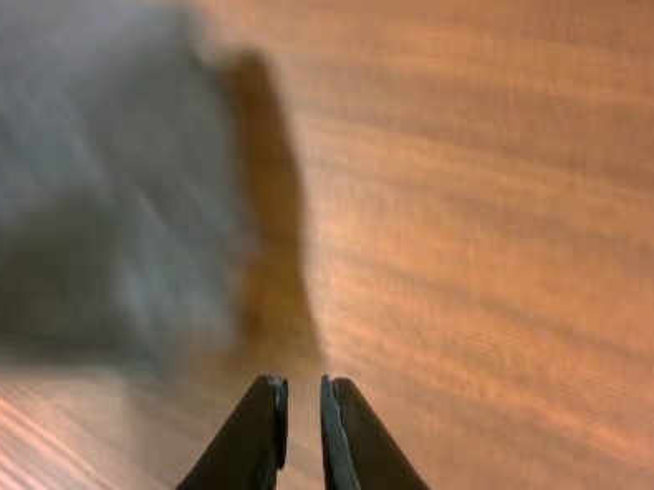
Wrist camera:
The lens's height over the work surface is 340 millimetres.
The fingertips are 243 millimetres off the work surface.
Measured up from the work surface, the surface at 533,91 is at 0 millimetres.
